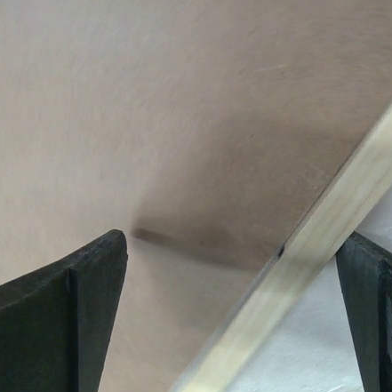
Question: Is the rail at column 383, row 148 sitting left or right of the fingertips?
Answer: Right.

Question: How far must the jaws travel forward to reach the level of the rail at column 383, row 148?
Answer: 1.1 centimeters.

